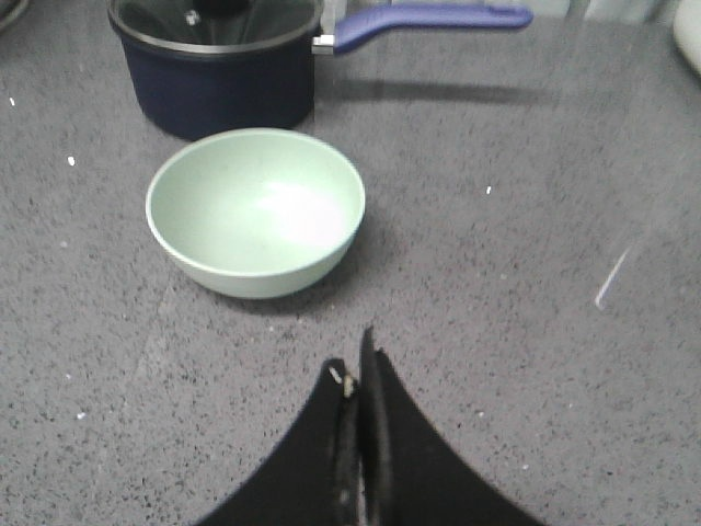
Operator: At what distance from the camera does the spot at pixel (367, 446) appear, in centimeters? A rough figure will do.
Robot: 9 centimeters
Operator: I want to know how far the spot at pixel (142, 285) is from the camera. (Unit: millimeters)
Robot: 352 millimeters
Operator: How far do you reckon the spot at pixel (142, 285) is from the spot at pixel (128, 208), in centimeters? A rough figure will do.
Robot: 8 centimeters
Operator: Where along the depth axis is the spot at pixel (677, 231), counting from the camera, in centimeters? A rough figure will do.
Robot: 41 centimeters
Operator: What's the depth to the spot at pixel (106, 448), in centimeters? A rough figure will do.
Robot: 28 centimeters
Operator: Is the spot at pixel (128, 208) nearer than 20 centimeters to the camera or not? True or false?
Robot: False
